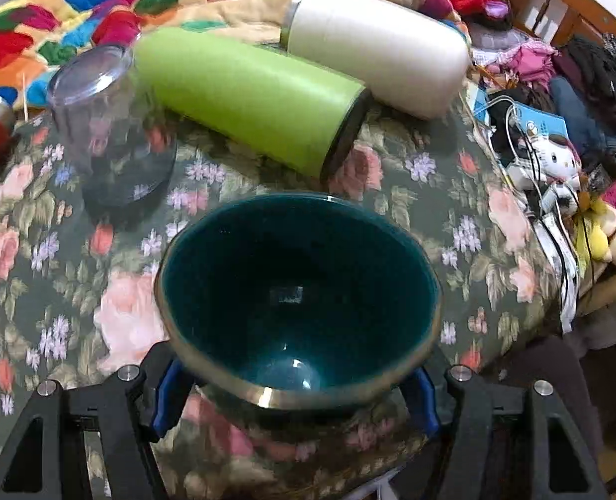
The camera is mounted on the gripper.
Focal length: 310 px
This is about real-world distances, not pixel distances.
What's the distance between pixel (230, 304) and pixel (68, 131)?
12.4 cm.
How far is pixel (251, 250) from where the picture was taken?
10.2 cm.
So how far away from us is pixel (220, 462) in this picture?
12.2 cm.
Pick the farther one: pixel (68, 131) or pixel (542, 183).
Pixel (542, 183).
Can you tell if pixel (520, 304) is more than 30 cm away from the camera? Reply YES or NO.
NO.
